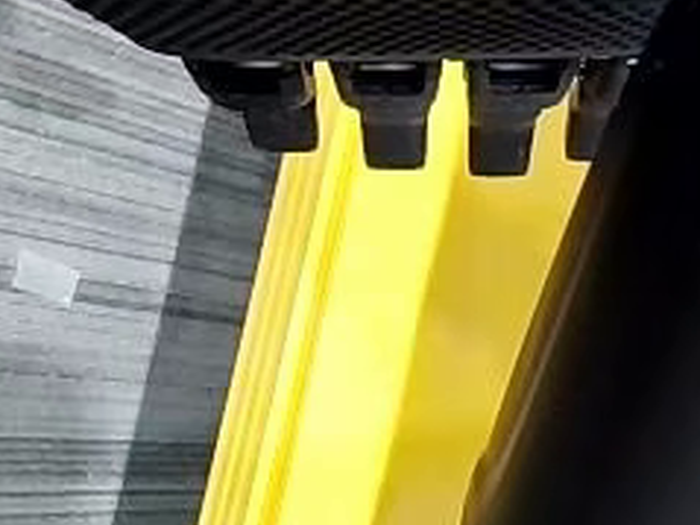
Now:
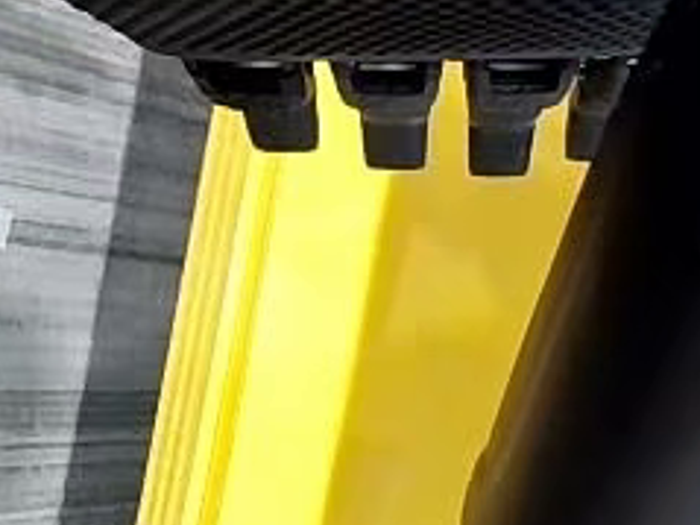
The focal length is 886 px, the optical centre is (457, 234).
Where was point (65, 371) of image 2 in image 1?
[117, 421]
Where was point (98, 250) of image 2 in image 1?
[153, 309]
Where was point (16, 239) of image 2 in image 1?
[81, 297]
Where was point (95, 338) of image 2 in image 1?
[146, 391]
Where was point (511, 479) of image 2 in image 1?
on the gripper
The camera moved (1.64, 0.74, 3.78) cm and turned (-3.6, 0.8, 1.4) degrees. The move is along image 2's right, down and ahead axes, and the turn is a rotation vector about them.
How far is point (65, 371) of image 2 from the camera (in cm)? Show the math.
Match in image 1: (117, 421)
Lens distortion: small
Without the rotation = (117, 421) rotated by (3.6, -0.8, -1.4) degrees = (111, 373)
Shift in x = 111 - 65 = 46 px
Pixels from centre = 111 - 457 = -346 px
Depth = (focal length * move right - pixels from centre * move ahead) / shift = (886 * 1.64 - (-346) * 3.78) / 46 = (1453.04 - (-1307.88)) / 46 = 2760.92 / 46 = 60.0 cm
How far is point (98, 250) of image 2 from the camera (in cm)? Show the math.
Match in image 1: (153, 309)
Lens distortion: small
Without the rotation = (153, 309) rotated by (3.6, -0.8, -1.4) degrees = (141, 261)
Shift in x = 141 - 98 = 43 px
Pixels from centre = 141 - 457 = -316 px
Depth = (focal length * move right - pixels from centre * move ahead) / shift = (886 * 1.64 - (-316) * 3.78) / 43 = (1453.04 - (-1194.48)) / 43 = 2647.52 / 43 = 61.6 cm
